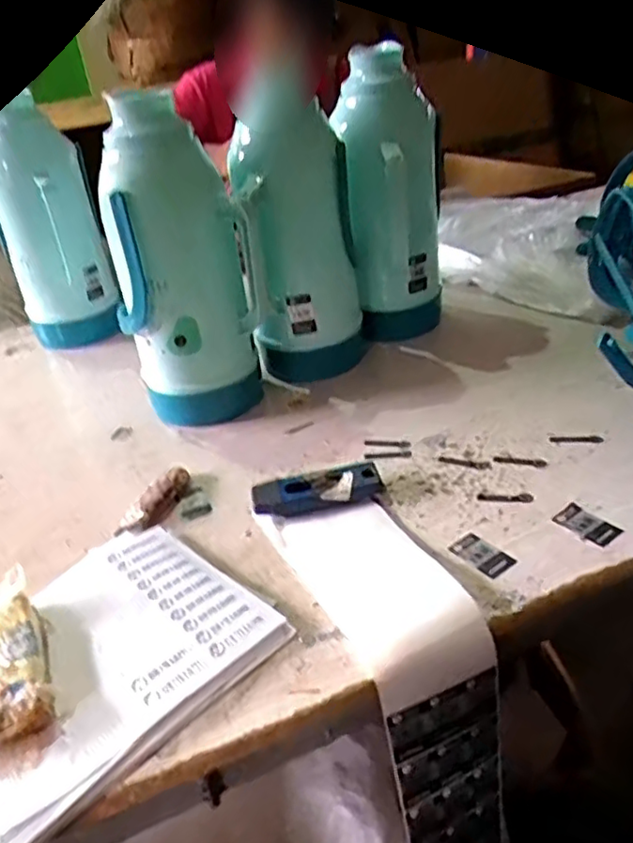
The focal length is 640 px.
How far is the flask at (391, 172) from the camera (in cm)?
90.7
